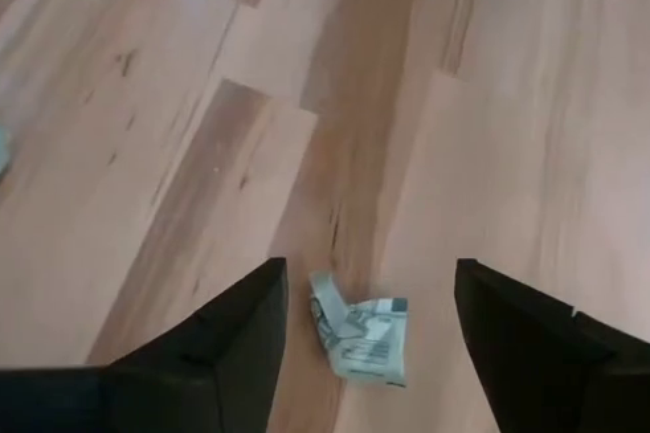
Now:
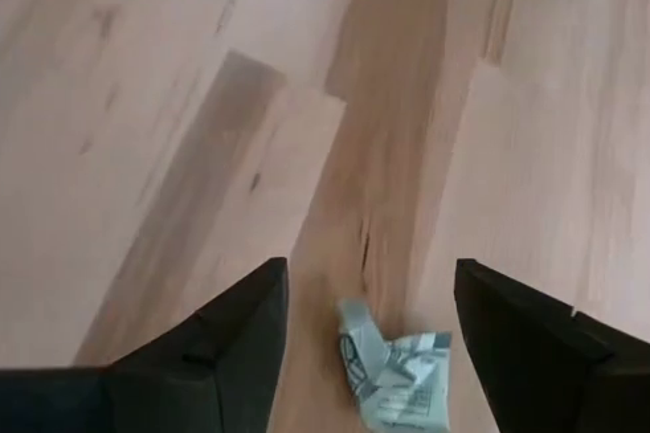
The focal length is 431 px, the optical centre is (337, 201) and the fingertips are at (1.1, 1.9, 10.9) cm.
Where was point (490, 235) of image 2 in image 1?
[447, 217]
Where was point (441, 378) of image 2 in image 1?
[398, 334]
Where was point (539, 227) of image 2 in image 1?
[494, 210]
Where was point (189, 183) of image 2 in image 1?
[191, 185]
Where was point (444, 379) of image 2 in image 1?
[401, 336]
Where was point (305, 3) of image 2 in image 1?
[284, 36]
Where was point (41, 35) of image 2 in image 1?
[78, 76]
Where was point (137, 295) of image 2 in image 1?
[150, 275]
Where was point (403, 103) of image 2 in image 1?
[367, 112]
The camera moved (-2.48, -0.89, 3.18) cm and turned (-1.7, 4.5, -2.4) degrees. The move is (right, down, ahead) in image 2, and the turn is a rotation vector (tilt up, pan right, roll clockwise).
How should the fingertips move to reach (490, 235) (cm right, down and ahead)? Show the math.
In image 1: (447, 217)
Lens distortion: small
With the camera's turn undone = (447, 217) rotated by (1.7, -4.5, 2.4) degrees = (411, 208)
Disparity in x = 411 - 490 = -79 px
Pixels from centre = 411 - 337 = 74 px
Depth = (focal length * move right - pixels from centre * move ahead) / disparity = (431 * (-2.48) - 74 * 3.18) / (-79) = (-1068.88 - 235.32) / (-79) = -1304.2 / (-79) = 16.5 cm
Right of the camera = (x - centre x) * depth / focal length = (490 - 337) * 16.5 / 431 = 5.9 cm
Down from the camera = (y - centre y) * depth / focal length = (235 - 201) * 16.5 / 431 = 1.3 cm
From the fingertips = (right, down, depth) - fingertips = (5.9, 1.3, 16.5) - (1.1, 1.9, 10.9) = (4.8, -0.6, 5.6) cm
Would the fingertips close on that exact spot? no
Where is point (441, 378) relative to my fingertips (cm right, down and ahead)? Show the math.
In image 1: (398, 334)
Lens distortion: small
With the camera's turn undone = (398, 334) rotated by (1.7, -4.5, 2.4) degrees = (358, 321)
Disparity in x = 358 - 441 = -83 px
Pixels from centre = 358 - 337 = 21 px
Depth = (focal length * move right - pixels from centre * move ahead) / disparity = (431 * (-2.48) - 21 * 3.18) / (-83) = (-1068.88 - 66.78) / (-83) = -1135.66 / (-83) = 13.7 cm
Right of the camera = (x - centre x) * depth / focal length = (441 - 337) * 13.7 / 431 = 3.3 cm
Down from the camera = (y - centre y) * depth / focal length = (378 - 201) * 13.7 / 431 = 5.6 cm
From the fingertips = (right, down, depth) - fingertips = (3.3, 5.6, 13.7) - (1.1, 1.9, 10.9) = (2.2, 3.7, 2.8) cm
Would the fingertips close on that exact spot? no
